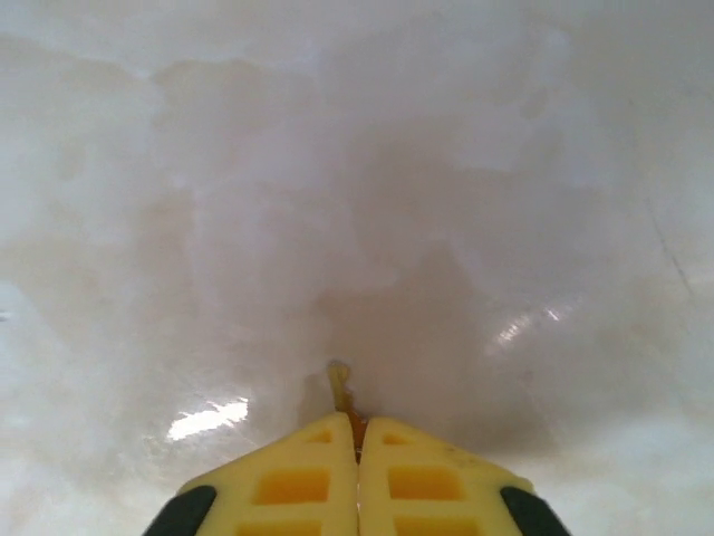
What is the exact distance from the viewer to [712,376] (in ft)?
0.288

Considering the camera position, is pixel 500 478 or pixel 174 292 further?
pixel 174 292

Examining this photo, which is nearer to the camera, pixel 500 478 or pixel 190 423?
pixel 500 478

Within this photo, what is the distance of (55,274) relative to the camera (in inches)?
3.38

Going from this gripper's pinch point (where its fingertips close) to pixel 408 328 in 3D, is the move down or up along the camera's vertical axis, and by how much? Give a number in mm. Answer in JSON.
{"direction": "up", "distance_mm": 24}

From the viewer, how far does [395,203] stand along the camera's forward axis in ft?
0.264

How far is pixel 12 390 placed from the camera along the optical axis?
9.3cm

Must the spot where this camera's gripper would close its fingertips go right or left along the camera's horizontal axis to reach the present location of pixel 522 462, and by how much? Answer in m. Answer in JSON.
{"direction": "right", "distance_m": 0.035}

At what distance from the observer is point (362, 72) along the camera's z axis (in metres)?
0.075

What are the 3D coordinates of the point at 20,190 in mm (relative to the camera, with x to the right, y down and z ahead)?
(-63, -15, 82)

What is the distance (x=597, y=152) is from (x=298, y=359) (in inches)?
2.68

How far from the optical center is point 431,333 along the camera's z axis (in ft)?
0.285

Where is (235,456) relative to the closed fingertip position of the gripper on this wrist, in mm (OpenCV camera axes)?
(-27, 5, 2)

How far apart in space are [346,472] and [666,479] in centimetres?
7.5

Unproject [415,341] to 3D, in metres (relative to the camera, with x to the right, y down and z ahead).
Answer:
(0.012, 0.014, 0.087)

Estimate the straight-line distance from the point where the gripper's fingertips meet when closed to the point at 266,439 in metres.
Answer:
0.020

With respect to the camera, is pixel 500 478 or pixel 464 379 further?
pixel 464 379

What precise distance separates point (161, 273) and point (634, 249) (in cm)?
9.0

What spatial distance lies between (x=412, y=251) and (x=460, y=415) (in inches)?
1.45

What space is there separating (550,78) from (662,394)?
2.64 inches

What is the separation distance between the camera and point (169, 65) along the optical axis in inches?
2.96

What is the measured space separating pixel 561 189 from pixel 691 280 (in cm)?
3.2

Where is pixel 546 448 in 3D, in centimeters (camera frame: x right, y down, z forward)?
(4.0, 3.8, 9.3)

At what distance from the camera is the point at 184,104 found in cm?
7.7

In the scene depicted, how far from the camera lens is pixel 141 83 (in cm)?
7.6
